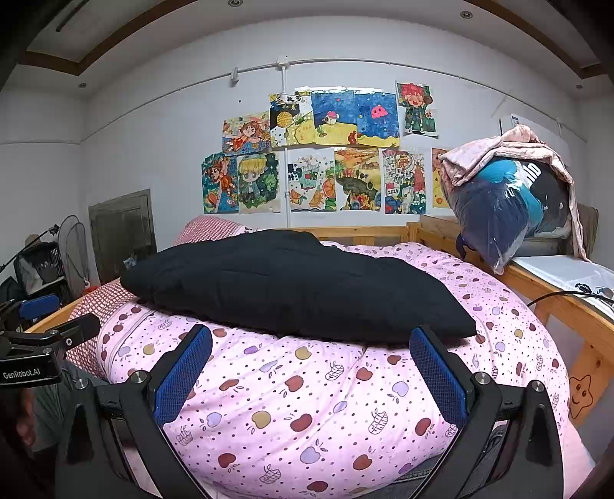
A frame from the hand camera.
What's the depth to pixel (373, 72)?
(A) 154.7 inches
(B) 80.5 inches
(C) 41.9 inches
(C)
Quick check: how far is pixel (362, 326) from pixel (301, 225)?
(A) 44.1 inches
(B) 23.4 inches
(A)
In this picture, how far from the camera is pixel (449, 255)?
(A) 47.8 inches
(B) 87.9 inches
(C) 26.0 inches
(C)
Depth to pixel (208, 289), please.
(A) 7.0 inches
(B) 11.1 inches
(B)
